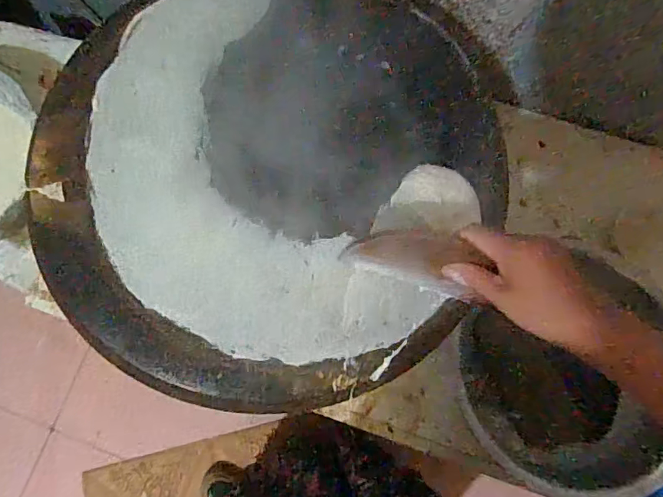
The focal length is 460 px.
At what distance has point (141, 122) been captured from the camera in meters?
0.494

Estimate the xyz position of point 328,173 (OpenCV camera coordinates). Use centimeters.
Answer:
(-0.5, -8.3, 49.8)

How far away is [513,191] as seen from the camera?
32.09 inches

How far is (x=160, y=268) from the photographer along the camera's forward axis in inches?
18.39

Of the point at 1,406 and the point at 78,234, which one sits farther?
the point at 1,406

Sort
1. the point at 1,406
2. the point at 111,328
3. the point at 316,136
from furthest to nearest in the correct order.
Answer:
the point at 1,406 > the point at 316,136 > the point at 111,328

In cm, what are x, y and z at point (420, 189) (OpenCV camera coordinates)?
(9.1, -6.4, 49.1)

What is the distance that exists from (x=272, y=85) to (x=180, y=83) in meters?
0.106

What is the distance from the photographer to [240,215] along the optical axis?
0.484 m

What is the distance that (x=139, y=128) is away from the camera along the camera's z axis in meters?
0.492

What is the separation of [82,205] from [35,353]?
91.1 centimetres

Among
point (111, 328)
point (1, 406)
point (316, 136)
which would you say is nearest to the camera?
point (111, 328)

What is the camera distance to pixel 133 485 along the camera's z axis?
43.15 inches

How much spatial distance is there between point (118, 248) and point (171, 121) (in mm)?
155

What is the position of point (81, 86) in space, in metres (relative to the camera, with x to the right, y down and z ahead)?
(-0.285, -0.184, 0.488)

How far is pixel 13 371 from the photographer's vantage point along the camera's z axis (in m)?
1.146

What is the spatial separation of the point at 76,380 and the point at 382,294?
3.432ft

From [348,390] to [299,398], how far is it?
4.8 cm

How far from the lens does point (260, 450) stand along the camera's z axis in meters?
1.169

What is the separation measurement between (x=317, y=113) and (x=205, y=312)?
24.8 cm

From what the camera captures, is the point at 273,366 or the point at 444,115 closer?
the point at 273,366

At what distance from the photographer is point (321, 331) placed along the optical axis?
47.1 cm

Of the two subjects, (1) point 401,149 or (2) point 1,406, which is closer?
(1) point 401,149
